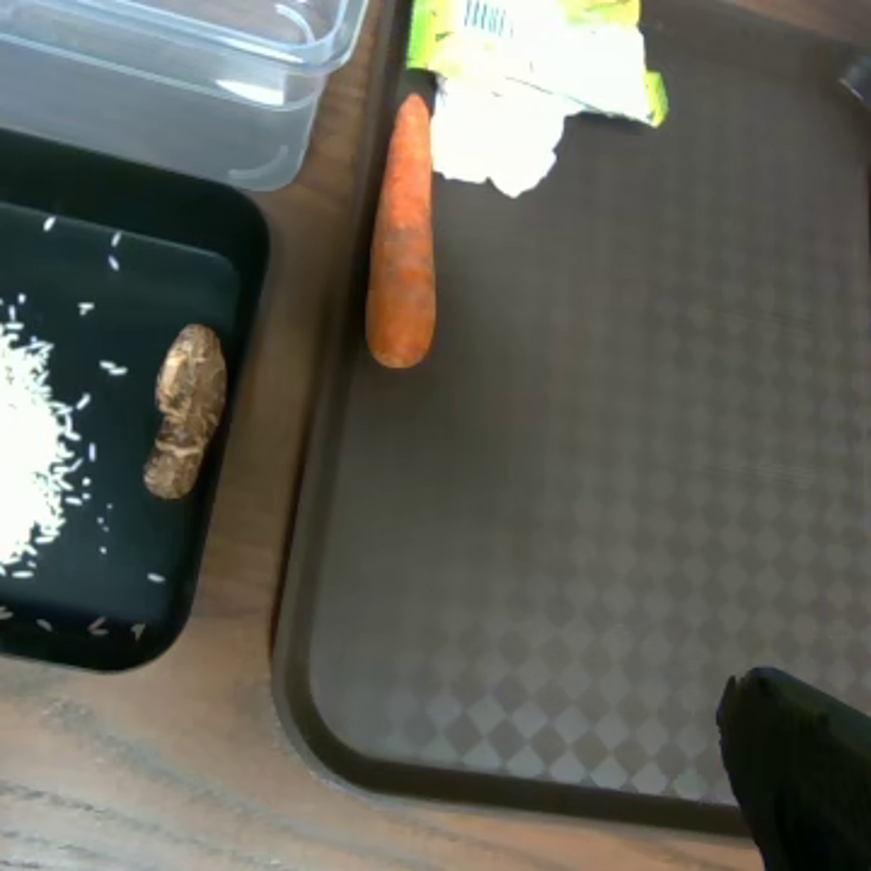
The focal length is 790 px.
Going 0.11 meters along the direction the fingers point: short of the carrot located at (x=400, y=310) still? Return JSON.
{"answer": true}
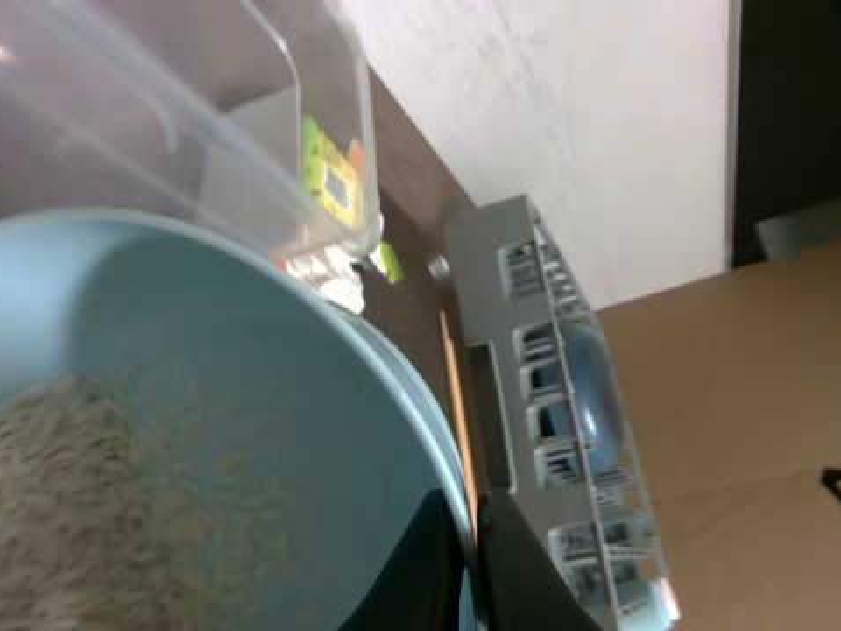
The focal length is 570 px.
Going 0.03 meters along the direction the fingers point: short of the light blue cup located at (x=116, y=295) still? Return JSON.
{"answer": true}
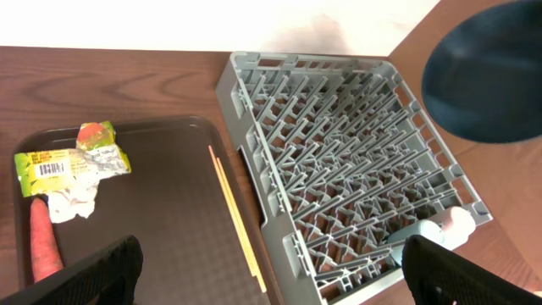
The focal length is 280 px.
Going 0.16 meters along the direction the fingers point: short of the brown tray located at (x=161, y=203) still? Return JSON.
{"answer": true}
